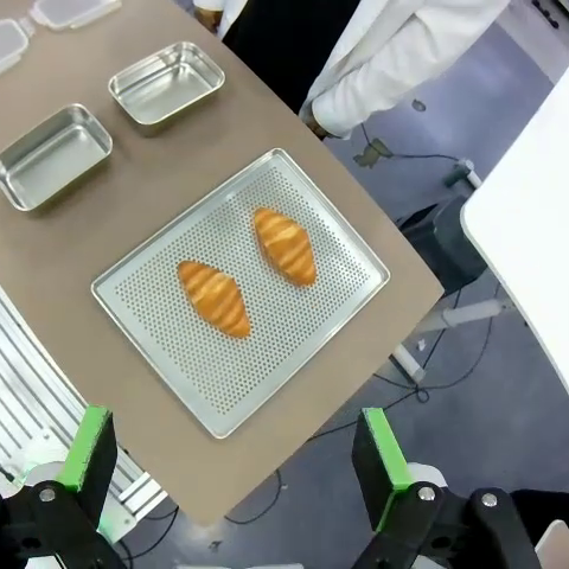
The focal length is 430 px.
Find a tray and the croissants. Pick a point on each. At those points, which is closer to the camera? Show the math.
Tray: pixel (331, 308), depth: about 69.9 cm
Croissants: pixel (215, 299), depth: about 62.2 cm
Depths: 62.2 < 69.9
Answer: croissants
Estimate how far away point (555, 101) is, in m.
0.97
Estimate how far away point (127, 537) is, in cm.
136.3
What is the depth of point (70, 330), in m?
0.62
